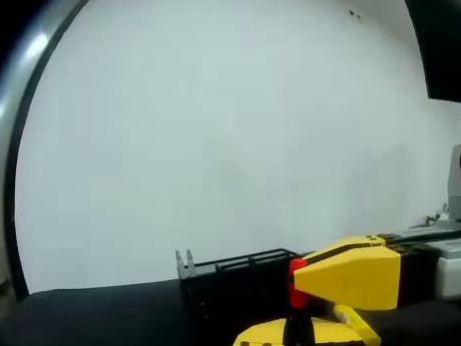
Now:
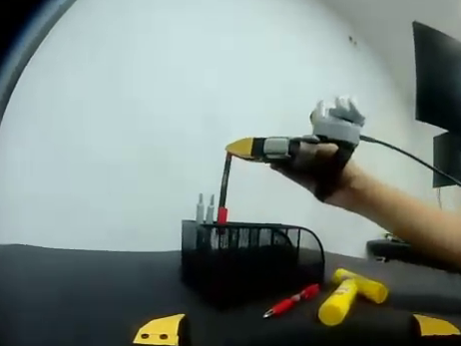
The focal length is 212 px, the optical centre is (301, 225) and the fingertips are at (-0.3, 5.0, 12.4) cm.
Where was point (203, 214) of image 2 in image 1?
[182, 270]
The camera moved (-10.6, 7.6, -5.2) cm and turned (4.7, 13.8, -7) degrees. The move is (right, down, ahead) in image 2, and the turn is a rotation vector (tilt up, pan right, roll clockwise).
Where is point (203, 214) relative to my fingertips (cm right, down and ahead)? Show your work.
Same point in image 1: (182, 270)
Lens distortion: too large to triangulate
Depth by eye ≈ 27.1 cm
Right of the camera ≈ -13.7 cm
Down from the camera ≈ -1.5 cm
Offset = (right, down, depth) − fingertips = (-13.7, -1.5, 27.1) − (-0.3, 5.0, 12.4) = (-13.4, -6.5, 14.7) cm
Would the fingertips close on that exact spot? no
